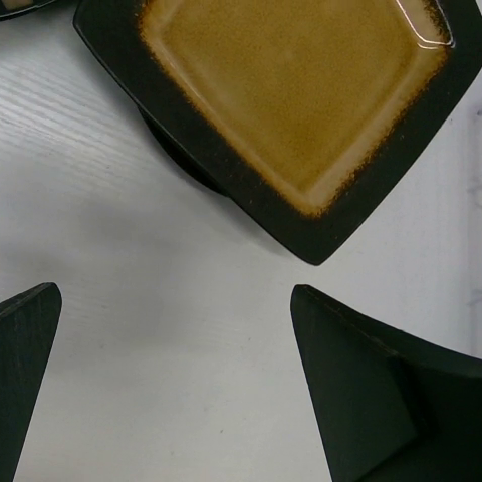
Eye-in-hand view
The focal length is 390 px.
Advance the TCP 6.1 centimeters along its approach direction: would it remain short of the black square plate at column 107, row 24?
a: Yes
b: No
Answer: a
what's the side-to-side gap from the fingers to the black square plate at column 107, row 24
a: left by 3 centimeters
b: right by 3 centimeters
Answer: a
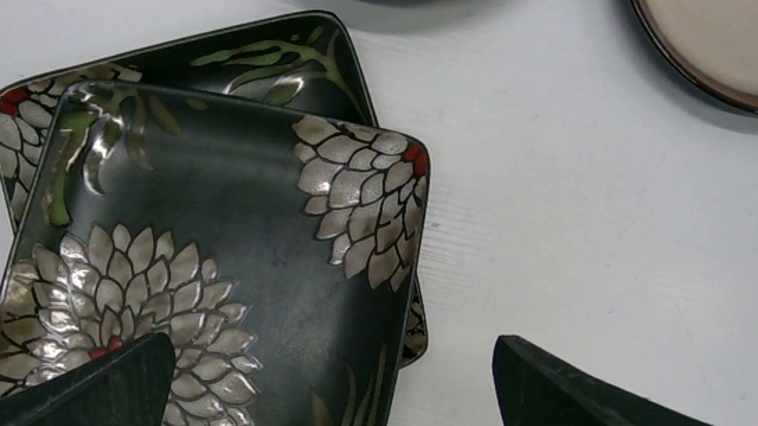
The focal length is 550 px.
Advance the TCP 20 centimeters along its approach direction: would it remain short of the dark floral plate at column 245, row 229?
a: Yes
b: No
Answer: b
what's the side-to-side gap from the fingers to the dark floral plate at column 245, row 229
a: left by 5 centimeters
b: right by 5 centimeters
Answer: a
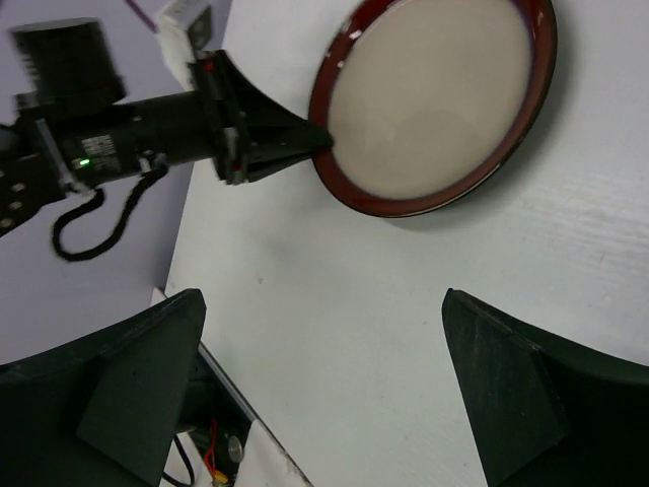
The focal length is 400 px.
Advance the TCP 40 centimeters along its approach direction: would it remain short of the red-rimmed plate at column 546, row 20?
a: Yes
b: No
Answer: b
what's the side-to-side gap from the fingers to the red-rimmed plate
a: right by 13 centimeters
b: left by 13 centimeters
Answer: a
